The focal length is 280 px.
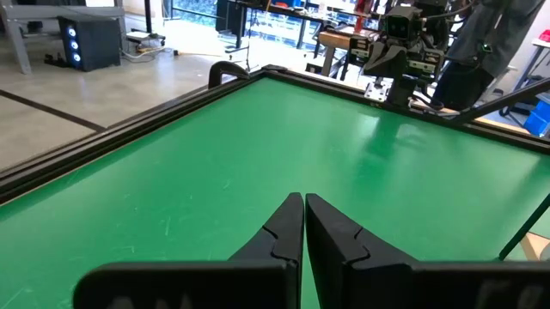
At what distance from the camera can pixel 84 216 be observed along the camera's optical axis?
26.2 centimetres

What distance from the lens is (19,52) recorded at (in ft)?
8.212

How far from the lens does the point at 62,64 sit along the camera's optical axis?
2.892 m

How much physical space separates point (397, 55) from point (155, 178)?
0.453 meters

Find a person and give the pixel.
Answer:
(481, 51)

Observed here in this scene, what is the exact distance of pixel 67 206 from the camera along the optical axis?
275 mm

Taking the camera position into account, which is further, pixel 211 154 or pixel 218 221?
pixel 211 154

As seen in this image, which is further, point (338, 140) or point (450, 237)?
point (338, 140)

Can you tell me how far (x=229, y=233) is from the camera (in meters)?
0.275

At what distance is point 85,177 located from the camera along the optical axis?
1.033 ft

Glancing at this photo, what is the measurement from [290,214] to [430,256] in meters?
0.277

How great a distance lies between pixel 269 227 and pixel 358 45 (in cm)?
57.2

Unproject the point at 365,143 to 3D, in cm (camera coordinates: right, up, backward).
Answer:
(16.2, 2.5, -51.3)

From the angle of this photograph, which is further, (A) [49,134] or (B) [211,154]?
(A) [49,134]

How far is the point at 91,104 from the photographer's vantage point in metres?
2.263

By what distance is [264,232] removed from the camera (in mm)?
72

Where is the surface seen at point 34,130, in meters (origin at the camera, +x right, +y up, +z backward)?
(-1.595, 0.173, -1.807)

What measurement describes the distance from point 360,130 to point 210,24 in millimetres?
5099
